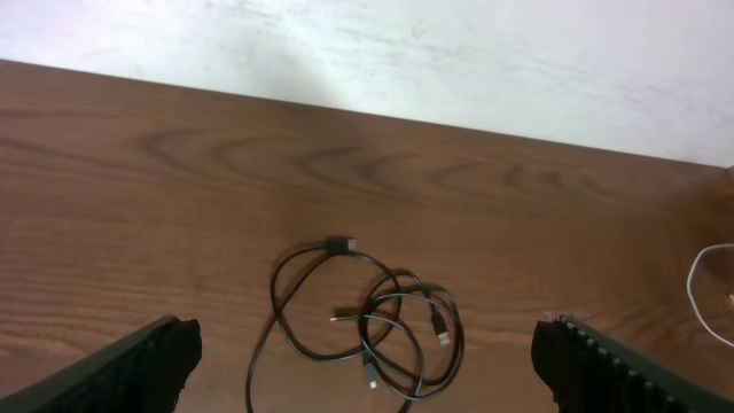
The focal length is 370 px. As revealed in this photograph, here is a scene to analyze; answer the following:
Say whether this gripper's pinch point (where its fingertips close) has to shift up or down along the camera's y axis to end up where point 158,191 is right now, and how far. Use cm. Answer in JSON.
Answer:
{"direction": "up", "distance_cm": 5.4}

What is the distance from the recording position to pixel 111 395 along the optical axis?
0.063m

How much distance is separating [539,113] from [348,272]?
1.329 feet

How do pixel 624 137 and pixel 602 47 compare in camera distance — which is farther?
pixel 624 137

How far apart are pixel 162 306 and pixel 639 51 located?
2.213ft

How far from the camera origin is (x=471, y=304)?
50.1cm

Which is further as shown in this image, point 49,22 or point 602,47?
point 602,47

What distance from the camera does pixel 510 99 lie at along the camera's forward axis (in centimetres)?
57.2

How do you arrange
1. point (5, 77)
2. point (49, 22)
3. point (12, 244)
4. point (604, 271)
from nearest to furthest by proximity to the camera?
1. point (12, 244)
2. point (49, 22)
3. point (5, 77)
4. point (604, 271)

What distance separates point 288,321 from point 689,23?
24.02 inches

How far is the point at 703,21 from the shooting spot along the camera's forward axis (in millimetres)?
456

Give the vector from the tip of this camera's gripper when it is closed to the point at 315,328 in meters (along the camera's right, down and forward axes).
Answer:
(-0.062, 0.108, 0.341)

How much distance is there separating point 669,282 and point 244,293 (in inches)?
26.27

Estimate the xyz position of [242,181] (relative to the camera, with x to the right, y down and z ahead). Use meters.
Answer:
(-0.167, -0.033, 0.488)

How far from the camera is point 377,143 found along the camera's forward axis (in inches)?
22.48

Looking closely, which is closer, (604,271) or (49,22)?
(49,22)

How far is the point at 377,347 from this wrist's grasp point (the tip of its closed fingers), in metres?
0.375

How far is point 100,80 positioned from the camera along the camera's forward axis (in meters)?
0.493

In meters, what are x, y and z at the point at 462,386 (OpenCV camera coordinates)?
(0.113, 0.218, 0.452)

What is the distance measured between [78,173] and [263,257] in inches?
9.40

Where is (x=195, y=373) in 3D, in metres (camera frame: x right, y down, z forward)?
(-0.182, 0.173, 0.385)

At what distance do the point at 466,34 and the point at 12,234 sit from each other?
0.562 meters

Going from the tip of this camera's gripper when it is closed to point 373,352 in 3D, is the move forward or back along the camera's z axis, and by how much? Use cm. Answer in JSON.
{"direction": "forward", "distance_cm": 34.3}

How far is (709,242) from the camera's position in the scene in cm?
67.9

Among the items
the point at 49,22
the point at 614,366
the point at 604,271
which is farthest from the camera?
the point at 604,271

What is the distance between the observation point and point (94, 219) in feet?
1.381

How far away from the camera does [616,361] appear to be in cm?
7.0
